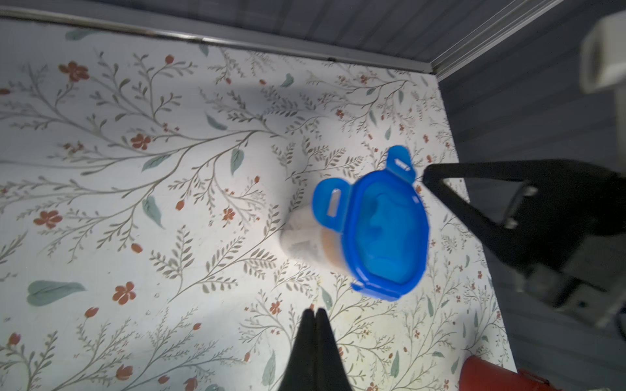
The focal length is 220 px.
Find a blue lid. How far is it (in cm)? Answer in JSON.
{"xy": [379, 219], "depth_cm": 15.5}
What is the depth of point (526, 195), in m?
0.121
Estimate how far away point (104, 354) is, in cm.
18.0
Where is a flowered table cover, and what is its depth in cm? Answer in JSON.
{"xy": [168, 144], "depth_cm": 22.6}
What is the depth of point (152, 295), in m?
0.201
